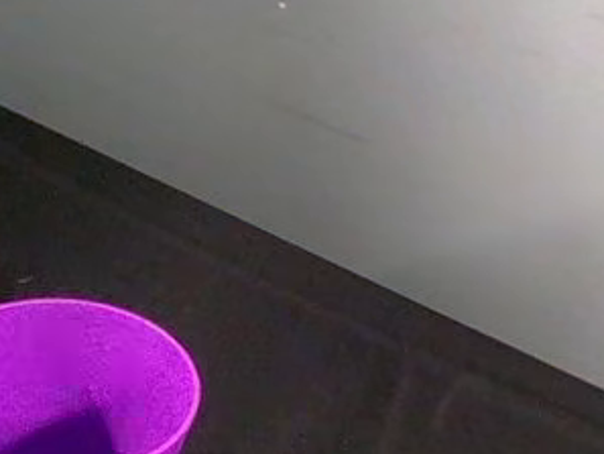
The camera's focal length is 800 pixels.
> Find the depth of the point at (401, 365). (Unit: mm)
383 millimetres
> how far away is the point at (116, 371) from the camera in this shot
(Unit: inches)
9.2 inches
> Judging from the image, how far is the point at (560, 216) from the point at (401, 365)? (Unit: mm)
362 millimetres
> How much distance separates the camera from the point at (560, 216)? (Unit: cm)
68.8 centimetres
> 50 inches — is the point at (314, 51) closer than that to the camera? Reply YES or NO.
YES
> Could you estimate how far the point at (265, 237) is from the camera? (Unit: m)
0.444 metres
